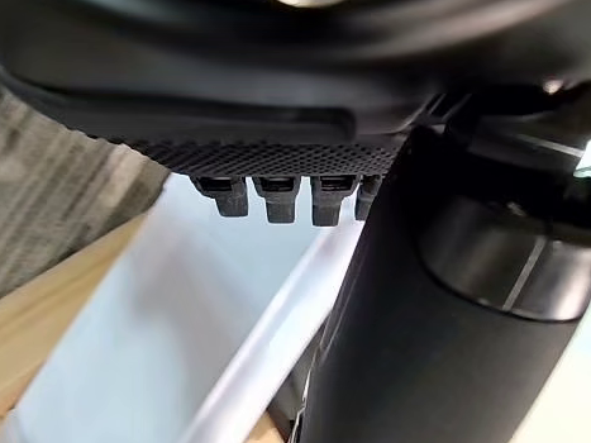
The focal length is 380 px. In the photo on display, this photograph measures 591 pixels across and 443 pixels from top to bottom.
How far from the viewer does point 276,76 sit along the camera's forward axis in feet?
0.163

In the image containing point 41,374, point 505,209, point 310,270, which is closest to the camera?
point 505,209

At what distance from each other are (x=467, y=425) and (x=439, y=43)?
0.060 meters

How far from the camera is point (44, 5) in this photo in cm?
4.7

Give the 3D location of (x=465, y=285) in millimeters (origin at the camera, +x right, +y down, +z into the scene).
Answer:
(24, 9, 53)

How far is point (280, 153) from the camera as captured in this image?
0.087 metres

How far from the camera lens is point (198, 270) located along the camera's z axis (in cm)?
30.2

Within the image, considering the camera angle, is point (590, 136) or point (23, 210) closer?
point (590, 136)

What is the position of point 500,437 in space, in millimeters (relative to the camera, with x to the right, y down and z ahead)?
(37, 39, 65)

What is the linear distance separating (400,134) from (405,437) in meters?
0.054

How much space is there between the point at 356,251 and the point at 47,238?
1.979ft

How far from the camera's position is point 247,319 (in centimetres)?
23.2

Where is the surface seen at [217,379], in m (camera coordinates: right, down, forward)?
(-0.048, 0.096, 0.227)

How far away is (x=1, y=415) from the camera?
1.452 ft

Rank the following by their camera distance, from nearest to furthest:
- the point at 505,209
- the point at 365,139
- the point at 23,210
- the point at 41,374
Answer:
1. the point at 505,209
2. the point at 365,139
3. the point at 41,374
4. the point at 23,210

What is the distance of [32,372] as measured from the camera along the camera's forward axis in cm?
45.3

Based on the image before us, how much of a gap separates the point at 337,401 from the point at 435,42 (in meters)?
0.062

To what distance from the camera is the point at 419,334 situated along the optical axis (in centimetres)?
5.8

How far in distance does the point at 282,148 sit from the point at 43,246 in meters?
0.589

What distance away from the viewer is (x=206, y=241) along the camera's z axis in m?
0.314

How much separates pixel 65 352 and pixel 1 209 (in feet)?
0.762

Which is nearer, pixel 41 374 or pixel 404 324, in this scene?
pixel 404 324
